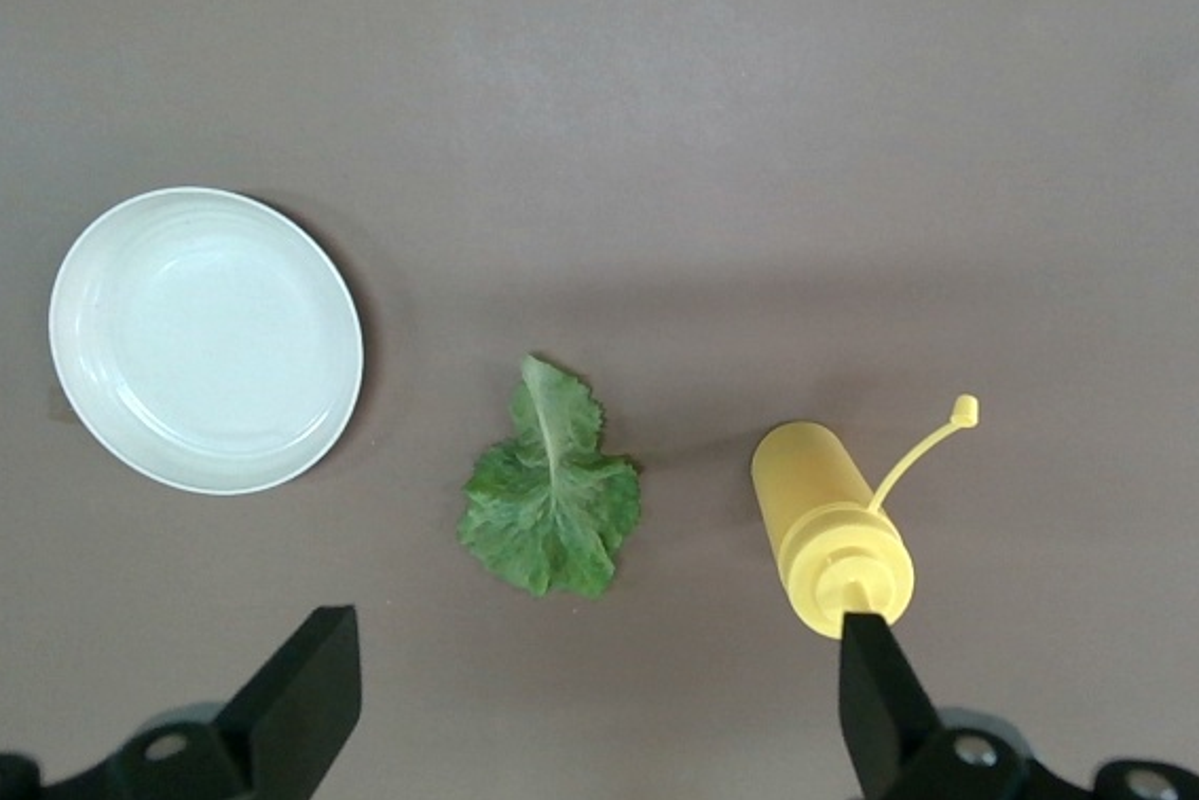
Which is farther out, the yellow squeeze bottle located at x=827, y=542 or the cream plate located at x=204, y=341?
The cream plate, I'd say.
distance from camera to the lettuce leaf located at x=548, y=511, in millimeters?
About 542 mm from the camera.
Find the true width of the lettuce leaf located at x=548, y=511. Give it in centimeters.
That'd be about 11.1 cm.
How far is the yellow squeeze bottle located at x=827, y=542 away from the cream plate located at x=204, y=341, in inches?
16.4 in
